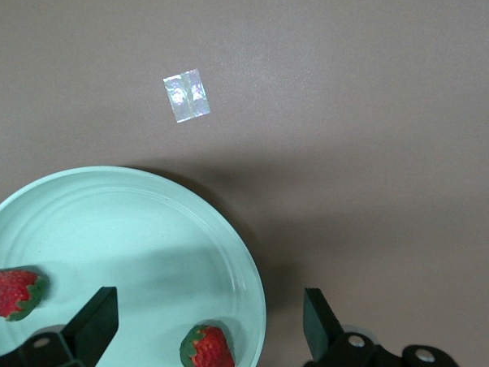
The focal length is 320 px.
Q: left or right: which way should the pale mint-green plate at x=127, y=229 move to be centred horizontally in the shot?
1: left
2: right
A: 2
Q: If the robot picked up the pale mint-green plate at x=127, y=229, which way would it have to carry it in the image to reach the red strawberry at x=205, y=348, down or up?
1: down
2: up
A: 1
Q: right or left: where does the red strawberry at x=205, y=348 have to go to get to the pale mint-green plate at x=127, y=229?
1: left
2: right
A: 1
